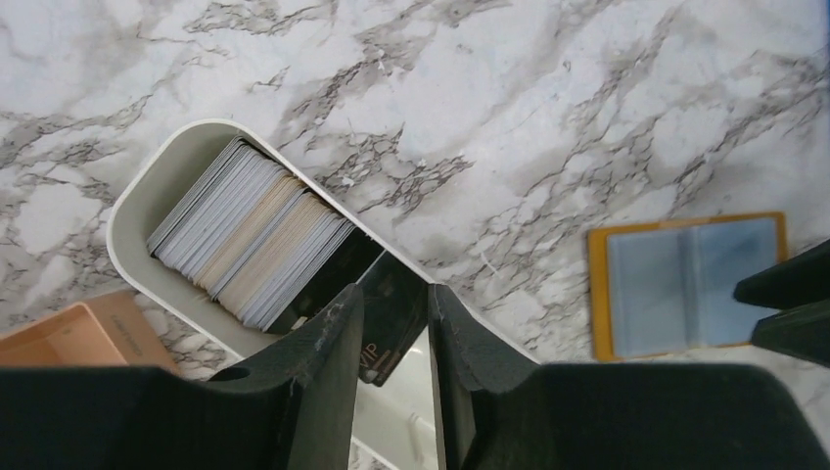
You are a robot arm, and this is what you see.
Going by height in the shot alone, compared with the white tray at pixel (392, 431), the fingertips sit higher.
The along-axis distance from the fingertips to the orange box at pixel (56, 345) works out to 5.1 centimetres.
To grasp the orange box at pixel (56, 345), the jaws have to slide left.
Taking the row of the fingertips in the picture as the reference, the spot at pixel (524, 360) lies below it.
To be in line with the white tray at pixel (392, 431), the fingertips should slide 1.0 centimetres left.
